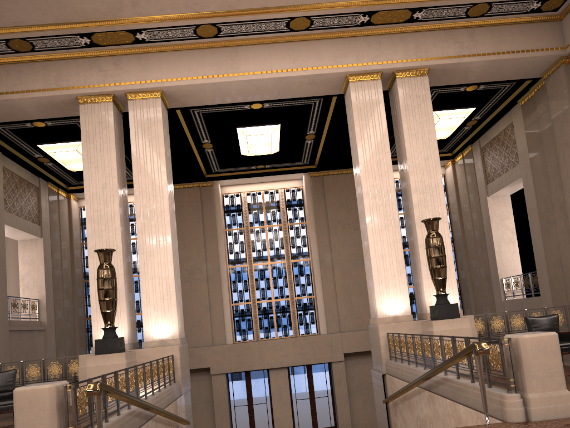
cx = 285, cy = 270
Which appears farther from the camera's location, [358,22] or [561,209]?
[561,209]

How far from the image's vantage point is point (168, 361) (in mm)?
9086

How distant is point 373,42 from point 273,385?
10.7 meters

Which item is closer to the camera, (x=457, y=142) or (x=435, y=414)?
(x=435, y=414)

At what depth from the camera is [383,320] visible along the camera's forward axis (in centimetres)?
1002

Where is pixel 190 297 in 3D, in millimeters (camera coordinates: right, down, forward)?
(-3222, 914, 16650)

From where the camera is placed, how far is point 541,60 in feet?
35.6

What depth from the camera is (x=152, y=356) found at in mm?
9562

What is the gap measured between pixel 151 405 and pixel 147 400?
0.88 metres

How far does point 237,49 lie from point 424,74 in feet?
13.4

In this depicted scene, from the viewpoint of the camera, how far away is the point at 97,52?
1031 cm

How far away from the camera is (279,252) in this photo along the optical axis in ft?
57.7

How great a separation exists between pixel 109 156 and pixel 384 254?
611 centimetres

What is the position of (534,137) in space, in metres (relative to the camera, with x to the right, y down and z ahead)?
(6.31, -3.36, 12.40)

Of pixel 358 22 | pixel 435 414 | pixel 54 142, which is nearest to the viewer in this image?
pixel 435 414

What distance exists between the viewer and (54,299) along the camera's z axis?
15149 millimetres

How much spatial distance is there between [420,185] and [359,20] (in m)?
3.65

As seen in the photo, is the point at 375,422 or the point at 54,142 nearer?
the point at 54,142

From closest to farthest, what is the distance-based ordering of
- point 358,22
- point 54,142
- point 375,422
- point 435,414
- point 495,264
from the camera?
1. point 435,414
2. point 358,22
3. point 54,142
4. point 495,264
5. point 375,422

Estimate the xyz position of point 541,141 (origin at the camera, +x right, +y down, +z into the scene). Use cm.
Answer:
(634, -317, 1213)

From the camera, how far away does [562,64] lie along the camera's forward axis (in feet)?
35.4

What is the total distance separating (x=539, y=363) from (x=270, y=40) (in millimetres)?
8605

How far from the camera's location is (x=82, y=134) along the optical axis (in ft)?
33.8
